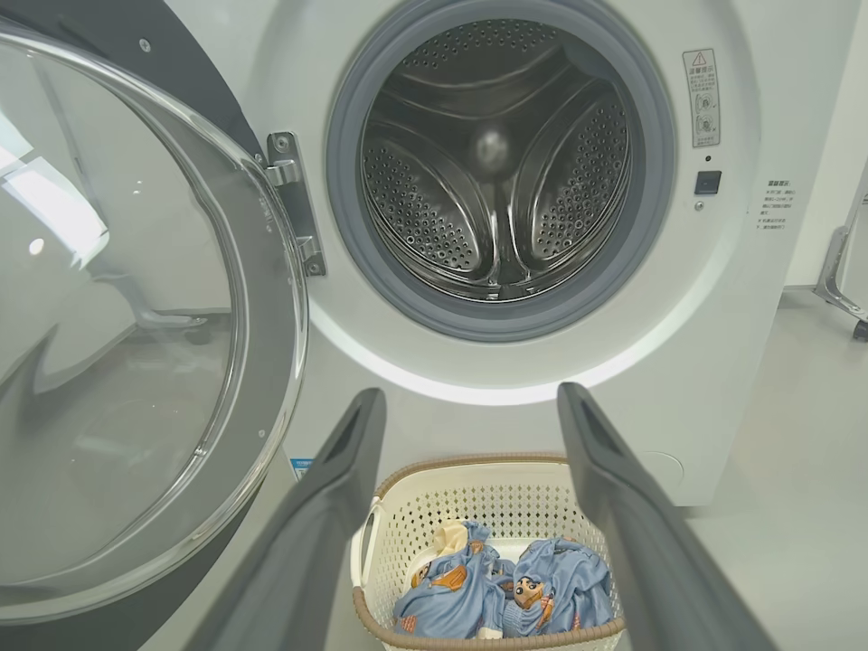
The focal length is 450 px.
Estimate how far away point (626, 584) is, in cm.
7.1
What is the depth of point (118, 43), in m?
0.25
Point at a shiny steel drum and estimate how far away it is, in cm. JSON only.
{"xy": [93, 281], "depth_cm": 25.9}
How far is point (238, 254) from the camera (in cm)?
31.9
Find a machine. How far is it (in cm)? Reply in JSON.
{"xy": [254, 209], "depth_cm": 29.5}
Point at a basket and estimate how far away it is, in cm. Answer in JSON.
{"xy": [507, 491], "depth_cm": 60.0}
